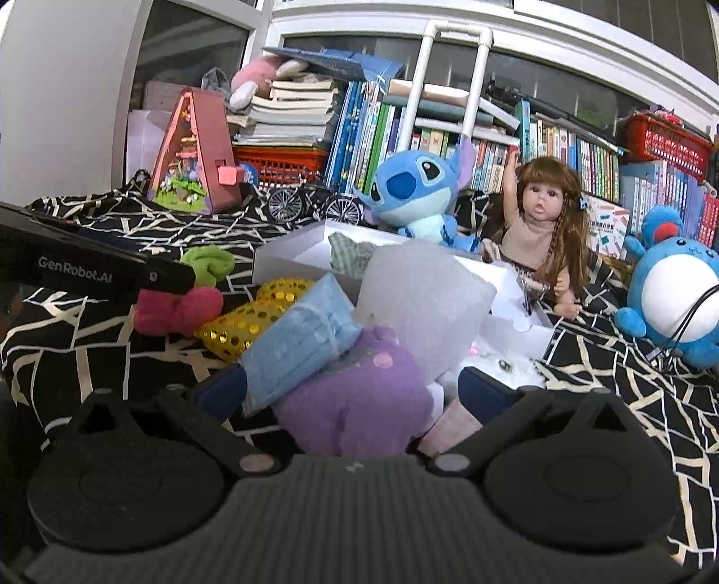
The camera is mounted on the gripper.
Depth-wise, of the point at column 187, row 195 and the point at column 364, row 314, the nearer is the point at column 364, row 314.
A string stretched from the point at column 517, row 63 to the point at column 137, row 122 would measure 93 centimeters.
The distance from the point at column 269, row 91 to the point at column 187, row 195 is 30 centimeters.
